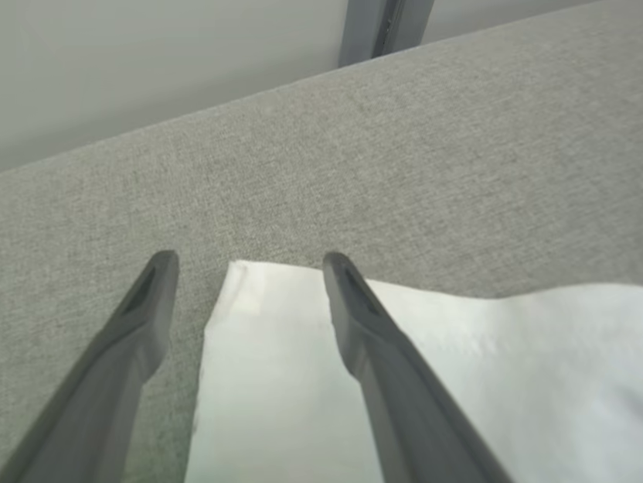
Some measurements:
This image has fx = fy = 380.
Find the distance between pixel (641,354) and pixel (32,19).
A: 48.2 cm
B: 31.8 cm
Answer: A
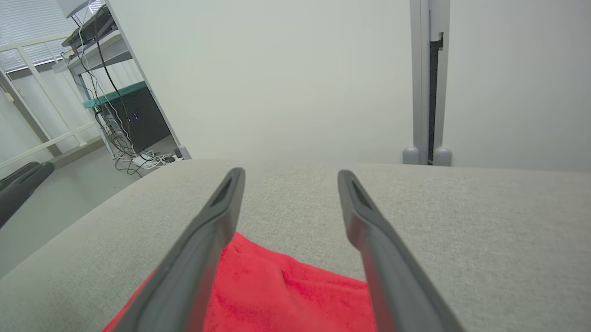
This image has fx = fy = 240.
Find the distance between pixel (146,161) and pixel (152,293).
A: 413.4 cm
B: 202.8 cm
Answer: B
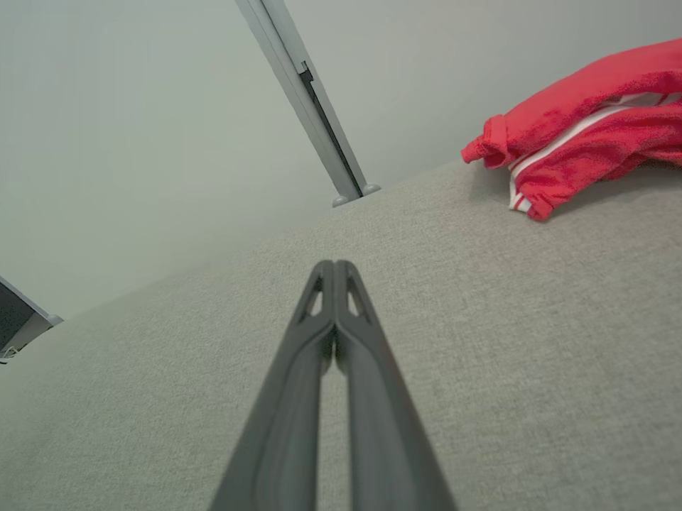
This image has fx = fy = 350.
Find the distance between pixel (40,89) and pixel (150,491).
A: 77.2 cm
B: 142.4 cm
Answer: A
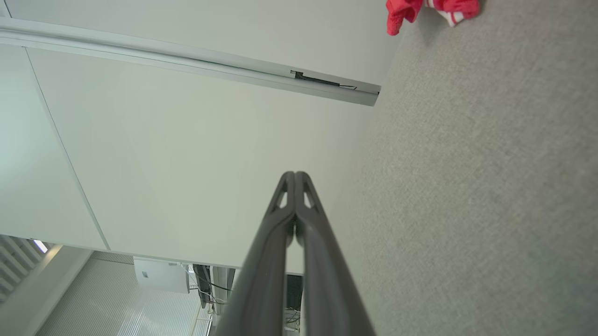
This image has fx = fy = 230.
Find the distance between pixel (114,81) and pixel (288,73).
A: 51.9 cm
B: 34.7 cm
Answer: A
